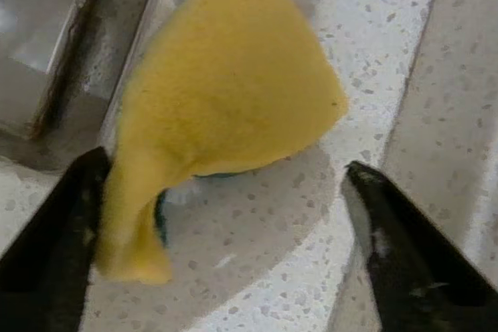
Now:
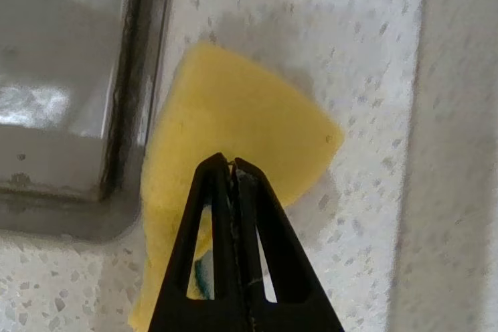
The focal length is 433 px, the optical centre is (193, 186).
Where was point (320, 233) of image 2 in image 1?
[288, 212]
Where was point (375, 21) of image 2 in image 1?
[386, 6]
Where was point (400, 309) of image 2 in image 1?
[349, 305]
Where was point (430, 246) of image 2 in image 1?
hidden
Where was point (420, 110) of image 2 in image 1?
[409, 108]
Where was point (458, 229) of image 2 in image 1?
hidden
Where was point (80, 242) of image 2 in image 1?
[24, 167]
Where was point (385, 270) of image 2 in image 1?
[342, 263]
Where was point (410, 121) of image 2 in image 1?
[397, 117]
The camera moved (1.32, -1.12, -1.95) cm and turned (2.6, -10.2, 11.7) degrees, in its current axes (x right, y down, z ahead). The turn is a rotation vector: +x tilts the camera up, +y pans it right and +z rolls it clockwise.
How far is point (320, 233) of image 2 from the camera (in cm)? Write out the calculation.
In image 1: (288, 212)
Lens distortion: small
With the camera's turn undone = (288, 212) rotated by (-2.6, 10.2, -11.7) degrees = (379, 205)
Shift in x = 379 - 320 = 59 px
Pixels from centre = 379 - 193 = 186 px
Depth = (focal length × move right - pixels from centre × move ahead) / shift = (433 × 1.32 - 186 × (-1.95)) / 59 = (571.56 - (-362.7)) / 59 = 934.26 / 59 = 15.8 cm
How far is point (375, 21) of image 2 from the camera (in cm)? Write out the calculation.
In image 1: (386, 6)
Lens distortion: small
With the camera's turn undone = (386, 6) rotated by (-2.6, 10.2, -11.7) degrees = (438, -33)
Shift in x = 438 - 375 = 63 px
Pixels from centre = 438 - 193 = 245 px
Depth = (focal length × move right - pixels from centre × move ahead) / shift = (433 × 1.32 - 245 × (-1.95)) / 63 = (571.56 - (-477.75)) / 63 = 1049.31 / 63 = 16.7 cm
